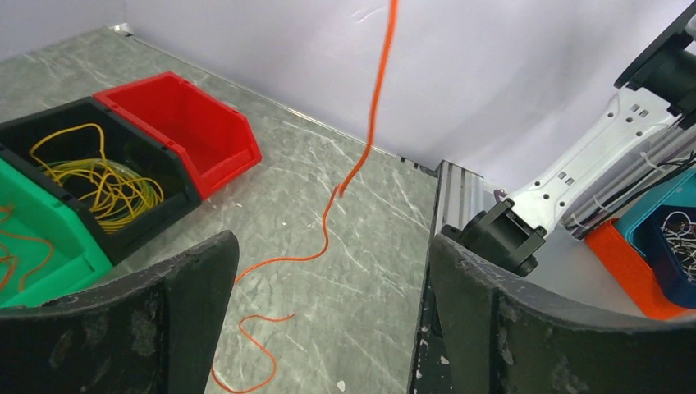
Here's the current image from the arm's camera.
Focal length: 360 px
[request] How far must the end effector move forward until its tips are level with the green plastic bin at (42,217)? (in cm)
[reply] Roughly 11.7 cm ahead of the tips.
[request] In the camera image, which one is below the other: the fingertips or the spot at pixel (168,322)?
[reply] In the camera image, the spot at pixel (168,322) is below the fingertips.
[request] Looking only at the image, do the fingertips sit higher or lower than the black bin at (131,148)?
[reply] In the image, the fingertips appear lower than the black bin at (131,148).
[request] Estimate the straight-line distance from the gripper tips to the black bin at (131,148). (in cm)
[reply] approx 38.8 cm
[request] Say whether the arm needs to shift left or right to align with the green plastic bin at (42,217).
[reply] left
